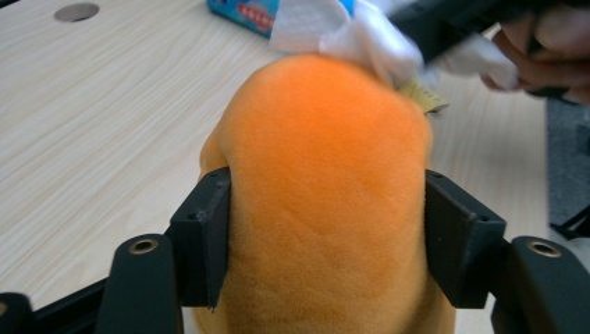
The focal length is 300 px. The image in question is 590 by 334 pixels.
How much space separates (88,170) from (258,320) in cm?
20.8

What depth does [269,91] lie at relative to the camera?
9.1 centimetres

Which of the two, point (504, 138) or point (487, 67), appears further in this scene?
point (504, 138)

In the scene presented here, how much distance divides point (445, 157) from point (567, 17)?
0.436ft

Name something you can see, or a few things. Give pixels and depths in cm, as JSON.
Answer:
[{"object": "orange plush toy", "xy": [324, 181], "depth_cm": 8.1}, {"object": "white wipe", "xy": [362, 31], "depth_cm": 10.5}]

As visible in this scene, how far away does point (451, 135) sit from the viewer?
0.827 ft

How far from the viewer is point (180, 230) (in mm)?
67

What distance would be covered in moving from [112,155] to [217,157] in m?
0.178

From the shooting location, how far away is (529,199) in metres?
0.217

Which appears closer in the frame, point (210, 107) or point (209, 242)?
point (209, 242)

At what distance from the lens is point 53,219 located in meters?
0.199

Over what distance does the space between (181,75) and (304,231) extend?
0.263 metres

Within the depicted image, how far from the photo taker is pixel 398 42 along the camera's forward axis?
0.100m

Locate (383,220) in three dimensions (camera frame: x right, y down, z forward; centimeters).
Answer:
(2.3, 1.4, 7.8)

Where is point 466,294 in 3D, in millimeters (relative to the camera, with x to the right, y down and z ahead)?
(42, 31, 73)

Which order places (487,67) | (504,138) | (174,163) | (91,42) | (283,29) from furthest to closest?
(91,42), (504,138), (174,163), (487,67), (283,29)

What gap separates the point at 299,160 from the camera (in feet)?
0.271

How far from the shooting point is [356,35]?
10.5 cm
